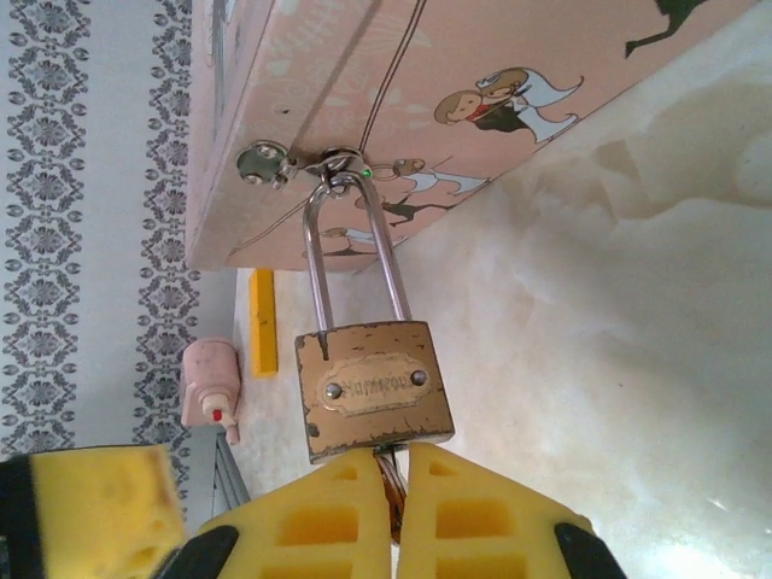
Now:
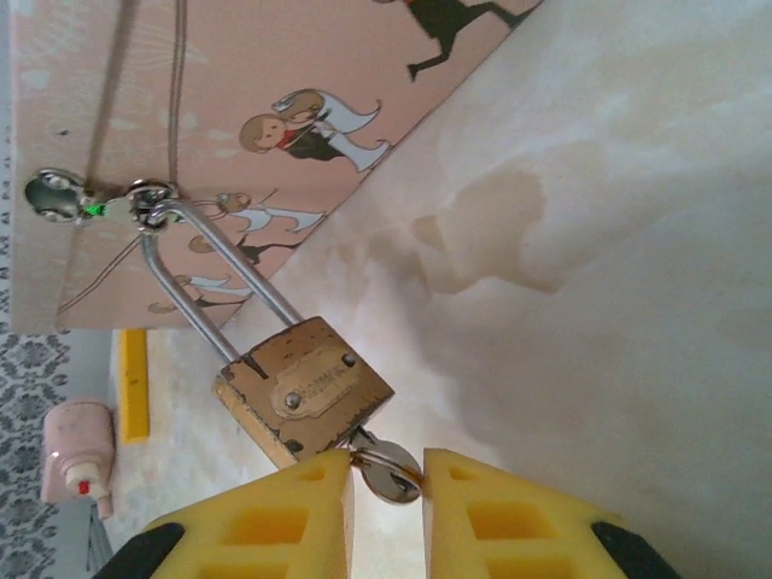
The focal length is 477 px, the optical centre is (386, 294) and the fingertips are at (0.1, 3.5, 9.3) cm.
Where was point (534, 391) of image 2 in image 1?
[746, 310]
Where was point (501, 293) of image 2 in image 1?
[708, 214]
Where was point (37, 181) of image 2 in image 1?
[251, 151]
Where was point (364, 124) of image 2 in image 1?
[559, 99]
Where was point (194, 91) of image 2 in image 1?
[408, 70]
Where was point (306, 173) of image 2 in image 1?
[485, 142]
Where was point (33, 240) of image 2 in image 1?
[230, 197]
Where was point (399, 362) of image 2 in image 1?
[570, 290]
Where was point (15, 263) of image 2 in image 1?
[209, 214]
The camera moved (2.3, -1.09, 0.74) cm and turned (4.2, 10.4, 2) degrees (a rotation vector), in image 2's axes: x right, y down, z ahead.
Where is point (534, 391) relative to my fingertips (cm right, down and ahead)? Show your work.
In image 1: (746, 310)
Lens distortion: small
With the camera's turn undone = (746, 310) rotated by (-4.2, -10.4, -2) degrees = (627, 332)
Parallax in x = 627 - 534 = 93 px
Pixels from centre = 627 - 386 = 241 px
Depth = (focal length * move right - pixels from centre * move ahead) / parallax = (477 * 2.3 - 241 * 0.74) / 93 = (1097.1 - 178.34) / 93 = 918.76 / 93 = 9.9 cm
Right of the camera = (x - centre x) * depth / focal length = (534 - 386) * 9.9 / 477 = 3.1 cm
Down from the camera = (y - centre y) * depth / focal length = (391 - 294) * 9.9 / 477 = 2.0 cm
Offset = (right, down, depth) - fingertips = (3.1, 2.0, 9.9) - (0.1, 3.5, 9.3) = (3.0, -1.5, 0.6) cm
Would the fingertips close on that exact spot? maybe
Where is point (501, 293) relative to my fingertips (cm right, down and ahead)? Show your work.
In image 1: (708, 214)
Lens distortion: small
With the camera's turn undone = (708, 214) rotated by (-4.2, -10.4, -2) degrees = (590, 247)
Parallax in x = 590 - 501 = 89 px
Pixels from centre = 590 - 386 = 204 px
Depth = (focal length * move right - pixels from centre * move ahead) / parallax = (477 * 2.3 - 204 * 0.74) / 89 = (1097.1 - 150.96) / 89 = 946.14 / 89 = 10.6 cm
Right of the camera = (x - centre x) * depth / focal length = (501 - 386) * 10.6 / 477 = 2.6 cm
Down from the camera = (y - centre y) * depth / focal length = (293 - 294) * 10.6 / 477 = 0.0 cm
Offset = (right, down, depth) - fingertips = (2.6, 0.0, 10.6) - (0.1, 3.5, 9.3) = (2.5, -3.5, 1.3) cm
Would the fingertips close on that exact spot? no
